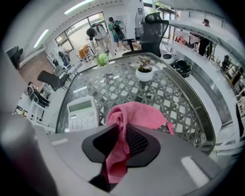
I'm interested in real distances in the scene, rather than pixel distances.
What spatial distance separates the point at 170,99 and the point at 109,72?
312mm

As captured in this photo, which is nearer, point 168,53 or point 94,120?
point 94,120

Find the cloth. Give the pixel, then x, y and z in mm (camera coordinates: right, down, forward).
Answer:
(131, 114), at (20, 40, 119)

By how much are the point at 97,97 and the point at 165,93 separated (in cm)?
26.0

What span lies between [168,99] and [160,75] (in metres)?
0.128

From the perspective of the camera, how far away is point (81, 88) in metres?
0.280

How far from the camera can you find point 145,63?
6.04 inches

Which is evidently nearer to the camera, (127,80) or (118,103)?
(118,103)

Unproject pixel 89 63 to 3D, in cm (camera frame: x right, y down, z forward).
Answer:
(-162.1, -156.1, 234.8)

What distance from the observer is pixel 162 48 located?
4.150ft

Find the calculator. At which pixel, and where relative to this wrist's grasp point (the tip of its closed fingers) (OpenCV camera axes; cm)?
[82,112], offset (-11.8, 0.0, 4.5)

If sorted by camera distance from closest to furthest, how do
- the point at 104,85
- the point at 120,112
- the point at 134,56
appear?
the point at 120,112
the point at 104,85
the point at 134,56

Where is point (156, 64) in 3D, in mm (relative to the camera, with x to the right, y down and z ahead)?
(190, -182, 278)

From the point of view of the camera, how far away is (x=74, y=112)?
156 mm

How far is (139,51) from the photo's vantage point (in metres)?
0.905

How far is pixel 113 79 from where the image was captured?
269 millimetres

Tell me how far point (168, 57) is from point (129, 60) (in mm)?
1076

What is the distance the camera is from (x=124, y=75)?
270 mm

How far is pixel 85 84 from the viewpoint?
29.2 centimetres
